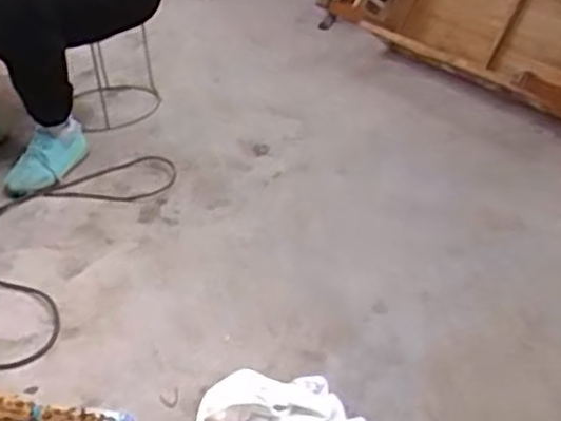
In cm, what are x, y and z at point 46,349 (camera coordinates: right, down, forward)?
(-37.5, 22.3, 126.1)

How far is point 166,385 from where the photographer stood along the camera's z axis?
1.192 metres

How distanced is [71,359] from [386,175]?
2.506 feet

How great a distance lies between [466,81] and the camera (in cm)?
198.8

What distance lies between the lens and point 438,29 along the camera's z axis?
226.8cm

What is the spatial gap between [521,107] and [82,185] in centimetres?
102.7

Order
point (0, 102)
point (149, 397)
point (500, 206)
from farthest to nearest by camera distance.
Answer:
1. point (0, 102)
2. point (500, 206)
3. point (149, 397)

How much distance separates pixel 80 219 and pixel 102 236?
86mm

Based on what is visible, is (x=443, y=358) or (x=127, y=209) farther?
(x=127, y=209)

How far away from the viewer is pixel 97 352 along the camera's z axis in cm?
126.2

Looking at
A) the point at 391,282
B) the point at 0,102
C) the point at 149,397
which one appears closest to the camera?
the point at 149,397

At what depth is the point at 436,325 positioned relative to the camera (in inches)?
49.44

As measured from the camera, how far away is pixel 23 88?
1.769m

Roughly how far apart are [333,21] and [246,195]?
3.145 ft

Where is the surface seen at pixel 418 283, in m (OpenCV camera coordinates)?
(0.231, 0.122, 1.328)

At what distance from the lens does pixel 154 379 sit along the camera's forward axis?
3.965 feet

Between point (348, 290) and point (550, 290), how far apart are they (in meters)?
0.331

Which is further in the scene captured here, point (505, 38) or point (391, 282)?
point (505, 38)

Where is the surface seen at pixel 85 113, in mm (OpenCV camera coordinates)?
(-527, -262, 2133)

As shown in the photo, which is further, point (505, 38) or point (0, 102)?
point (0, 102)

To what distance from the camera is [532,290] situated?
130.4cm

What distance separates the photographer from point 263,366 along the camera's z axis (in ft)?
3.954

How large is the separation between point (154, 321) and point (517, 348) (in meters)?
0.590
